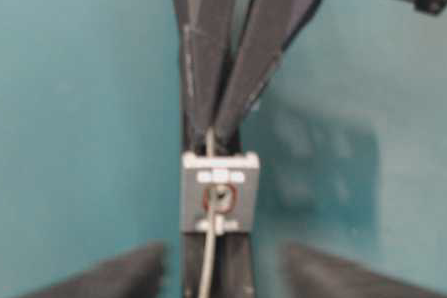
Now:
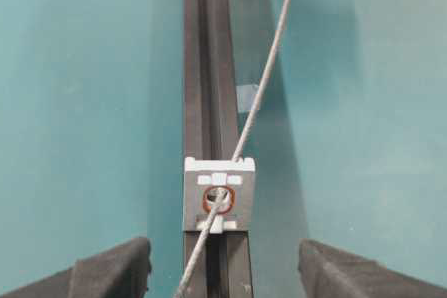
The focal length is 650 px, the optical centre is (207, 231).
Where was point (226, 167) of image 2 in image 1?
[228, 163]
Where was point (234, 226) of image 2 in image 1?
[236, 226]
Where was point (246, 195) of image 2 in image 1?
[249, 194]
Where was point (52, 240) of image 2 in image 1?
[45, 241]
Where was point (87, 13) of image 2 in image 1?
[81, 8]
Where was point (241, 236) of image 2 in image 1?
[243, 237]
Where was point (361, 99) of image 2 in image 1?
[362, 96]
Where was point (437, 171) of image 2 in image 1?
[441, 170]
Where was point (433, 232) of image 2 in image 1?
[438, 232]
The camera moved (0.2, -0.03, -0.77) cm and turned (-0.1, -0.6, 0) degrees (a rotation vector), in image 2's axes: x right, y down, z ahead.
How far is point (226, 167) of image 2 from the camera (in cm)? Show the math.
Same point in image 1: (228, 163)
Lens distortion: small
Without the rotation = (228, 163) rotated by (0.1, 0.6, 0) degrees = (235, 162)
Parallax in x = 235 - 226 = 9 px, too small to triangulate
Estimated depth ≈ 17.2 cm
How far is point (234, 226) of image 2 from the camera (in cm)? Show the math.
Same point in image 1: (236, 226)
Lens distortion: small
Without the rotation = (236, 226) rotated by (0.1, 0.6, 0) degrees = (243, 225)
Parallax in x = 243 - 234 = 9 px, too small to triangulate
Estimated depth ≈ 19.1 cm
